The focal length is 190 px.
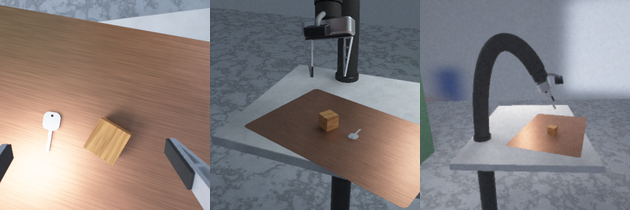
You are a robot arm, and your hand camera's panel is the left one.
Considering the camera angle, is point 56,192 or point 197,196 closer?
point 197,196

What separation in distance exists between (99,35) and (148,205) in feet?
0.79

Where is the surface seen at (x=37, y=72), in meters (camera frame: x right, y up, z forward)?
(-0.103, 0.050, 0.289)

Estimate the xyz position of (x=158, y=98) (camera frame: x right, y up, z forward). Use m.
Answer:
(0.071, 0.009, 0.267)

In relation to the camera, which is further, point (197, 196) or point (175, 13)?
point (175, 13)

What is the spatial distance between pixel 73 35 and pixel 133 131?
16.5cm

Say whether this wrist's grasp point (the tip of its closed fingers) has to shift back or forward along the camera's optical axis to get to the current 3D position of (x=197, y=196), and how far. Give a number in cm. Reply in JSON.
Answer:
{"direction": "back", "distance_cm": 2.6}

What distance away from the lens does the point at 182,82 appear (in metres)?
0.27

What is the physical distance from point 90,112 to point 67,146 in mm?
58

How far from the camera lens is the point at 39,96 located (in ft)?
0.94

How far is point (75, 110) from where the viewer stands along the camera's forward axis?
279 millimetres

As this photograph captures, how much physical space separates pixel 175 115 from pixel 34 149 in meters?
0.21

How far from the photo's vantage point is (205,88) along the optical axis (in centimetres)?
26.2

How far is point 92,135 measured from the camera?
23.2 cm

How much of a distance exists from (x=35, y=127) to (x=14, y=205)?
11.8 cm

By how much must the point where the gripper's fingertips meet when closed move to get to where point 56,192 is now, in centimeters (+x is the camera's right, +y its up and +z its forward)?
(-5.9, -9.9, 16.1)

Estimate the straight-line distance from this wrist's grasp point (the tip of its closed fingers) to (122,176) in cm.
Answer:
17.2

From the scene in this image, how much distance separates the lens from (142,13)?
116.2 centimetres

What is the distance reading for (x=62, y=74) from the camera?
0.28 m

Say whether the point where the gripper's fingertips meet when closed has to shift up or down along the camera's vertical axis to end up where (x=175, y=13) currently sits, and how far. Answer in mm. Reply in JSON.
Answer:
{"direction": "up", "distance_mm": 150}

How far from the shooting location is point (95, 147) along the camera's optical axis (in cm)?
23.1

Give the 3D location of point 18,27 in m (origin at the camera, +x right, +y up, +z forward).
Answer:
(-0.135, 0.122, 0.298)

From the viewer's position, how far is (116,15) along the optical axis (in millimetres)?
1180

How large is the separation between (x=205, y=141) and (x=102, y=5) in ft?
3.78
